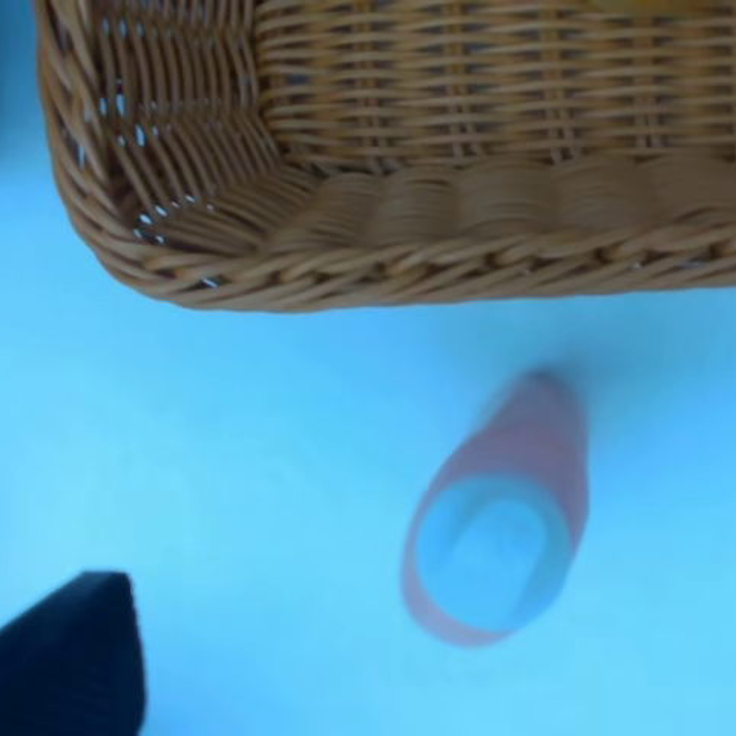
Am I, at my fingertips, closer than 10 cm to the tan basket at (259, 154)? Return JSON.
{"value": false}
